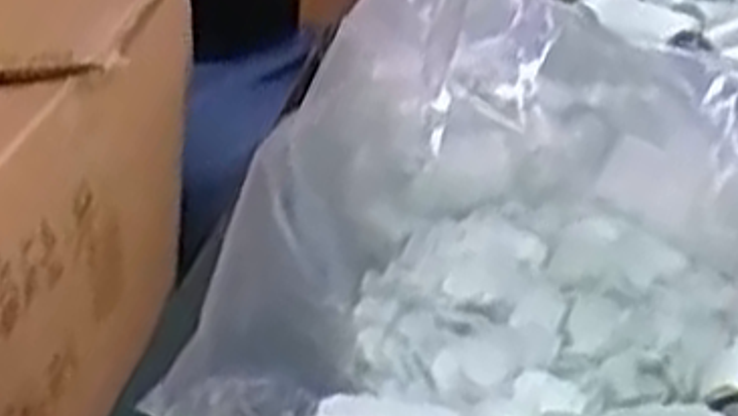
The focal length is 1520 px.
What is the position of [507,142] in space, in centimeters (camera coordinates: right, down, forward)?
(7.3, -3.5, 81.5)

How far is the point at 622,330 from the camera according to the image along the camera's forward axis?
696mm

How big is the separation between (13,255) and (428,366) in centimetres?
20.9

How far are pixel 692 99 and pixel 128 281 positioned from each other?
0.316 metres

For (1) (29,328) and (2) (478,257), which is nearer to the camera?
(1) (29,328)

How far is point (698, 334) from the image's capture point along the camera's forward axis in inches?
27.47

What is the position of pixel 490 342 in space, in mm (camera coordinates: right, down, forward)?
(55, 61, 693)

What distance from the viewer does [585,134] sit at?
826mm

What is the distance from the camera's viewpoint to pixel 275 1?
1042 mm

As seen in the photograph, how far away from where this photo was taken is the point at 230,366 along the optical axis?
673mm

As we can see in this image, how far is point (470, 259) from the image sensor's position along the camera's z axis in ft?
2.372

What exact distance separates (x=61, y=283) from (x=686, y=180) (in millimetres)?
329

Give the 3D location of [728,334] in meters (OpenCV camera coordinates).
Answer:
(0.164, 0.058, 0.699)

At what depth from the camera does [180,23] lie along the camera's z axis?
0.789m

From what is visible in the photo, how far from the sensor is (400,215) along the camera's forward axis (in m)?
0.798

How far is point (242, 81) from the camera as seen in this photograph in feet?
4.199

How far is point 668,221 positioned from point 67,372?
0.323 m

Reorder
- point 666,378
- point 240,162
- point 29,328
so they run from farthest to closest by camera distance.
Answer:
point 240,162
point 666,378
point 29,328

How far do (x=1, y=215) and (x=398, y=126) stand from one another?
284mm

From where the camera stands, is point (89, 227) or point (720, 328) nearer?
point (89, 227)

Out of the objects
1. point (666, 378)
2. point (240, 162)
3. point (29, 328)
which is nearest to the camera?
point (29, 328)

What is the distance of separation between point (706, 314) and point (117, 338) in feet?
0.911
